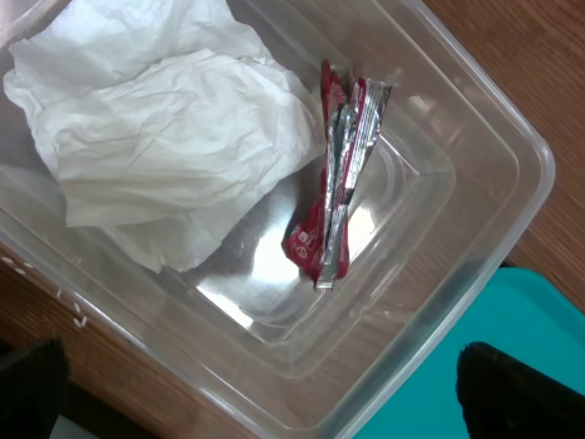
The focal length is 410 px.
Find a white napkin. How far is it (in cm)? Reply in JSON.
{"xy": [172, 122], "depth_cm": 22.4}
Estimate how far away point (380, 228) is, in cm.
28.6
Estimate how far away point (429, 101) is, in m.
0.217
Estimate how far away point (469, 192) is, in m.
0.271
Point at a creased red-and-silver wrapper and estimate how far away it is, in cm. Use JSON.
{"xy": [354, 96], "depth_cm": 19.8}
